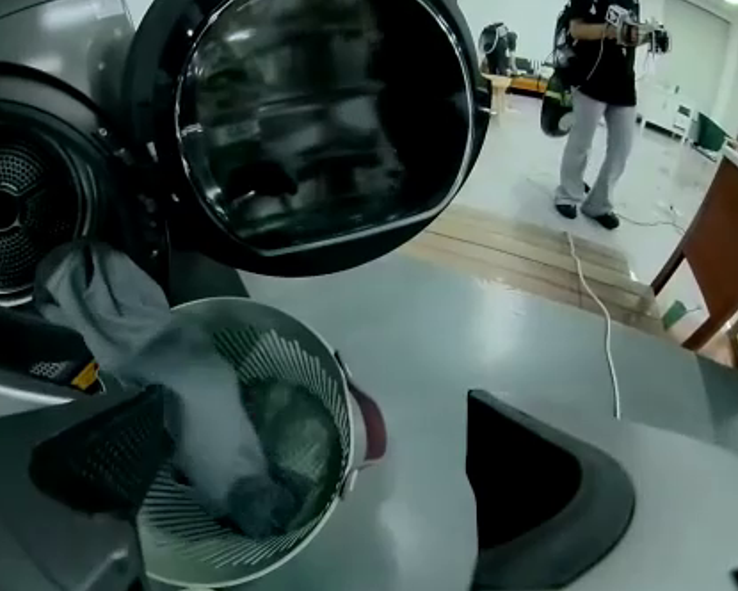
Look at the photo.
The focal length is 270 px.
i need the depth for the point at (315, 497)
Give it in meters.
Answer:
~0.410 m
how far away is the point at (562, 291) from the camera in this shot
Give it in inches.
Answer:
~32.1 in
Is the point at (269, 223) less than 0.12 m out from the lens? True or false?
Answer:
False
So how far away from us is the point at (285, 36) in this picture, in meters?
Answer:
~0.172 m
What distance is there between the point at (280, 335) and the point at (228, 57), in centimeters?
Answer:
~34.1 cm
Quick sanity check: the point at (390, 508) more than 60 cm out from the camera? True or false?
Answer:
False
